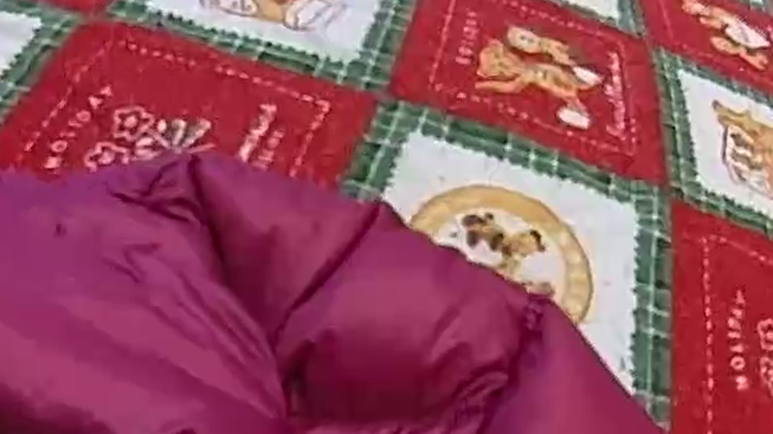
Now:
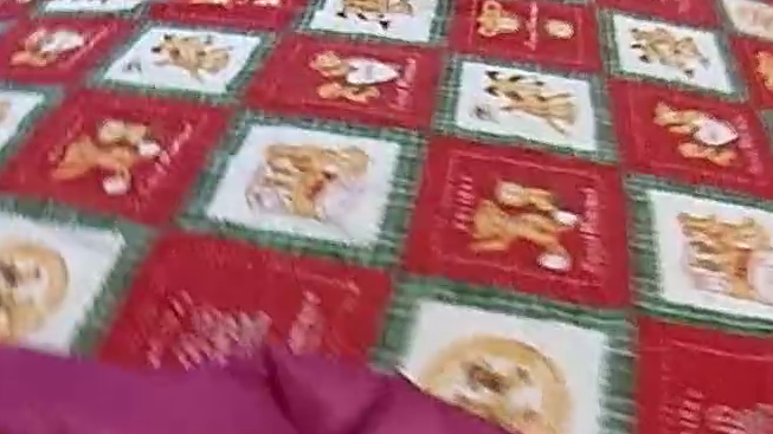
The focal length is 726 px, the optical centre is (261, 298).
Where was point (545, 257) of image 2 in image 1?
[564, 111]
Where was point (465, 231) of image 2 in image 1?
[468, 66]
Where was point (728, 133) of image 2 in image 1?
[760, 39]
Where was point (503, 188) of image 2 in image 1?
[515, 32]
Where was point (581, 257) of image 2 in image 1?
[607, 121]
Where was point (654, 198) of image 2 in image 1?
[685, 79]
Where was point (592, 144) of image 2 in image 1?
[615, 13]
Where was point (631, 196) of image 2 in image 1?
[661, 72]
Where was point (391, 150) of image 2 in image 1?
out of view
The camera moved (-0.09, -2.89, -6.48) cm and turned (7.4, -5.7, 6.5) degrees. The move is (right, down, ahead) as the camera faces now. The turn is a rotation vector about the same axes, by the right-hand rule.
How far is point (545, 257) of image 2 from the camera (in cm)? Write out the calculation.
Match in image 1: (564, 111)
Lens distortion: too large to triangulate
Depth by eye ≈ 28.0 cm
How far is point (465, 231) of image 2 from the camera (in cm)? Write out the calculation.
Match in image 1: (468, 66)
Lens distortion: too large to triangulate
Depth by eye ≈ 29.3 cm
